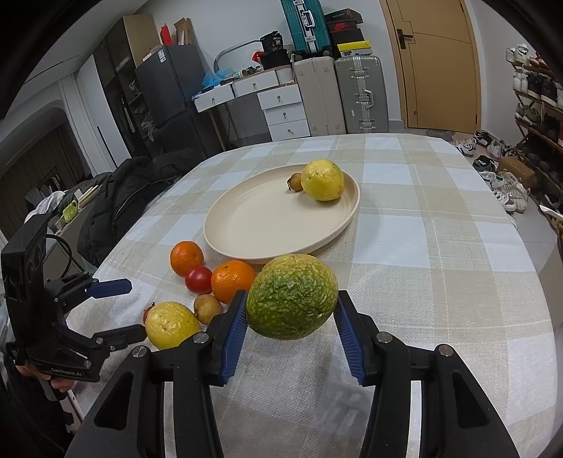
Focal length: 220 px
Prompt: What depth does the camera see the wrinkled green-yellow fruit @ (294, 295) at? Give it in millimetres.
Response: 100 millimetres

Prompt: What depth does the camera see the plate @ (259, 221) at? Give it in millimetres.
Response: 287 millimetres

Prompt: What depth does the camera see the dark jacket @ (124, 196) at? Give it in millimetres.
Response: 663 millimetres

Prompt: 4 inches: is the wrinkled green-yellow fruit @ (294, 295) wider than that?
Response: no

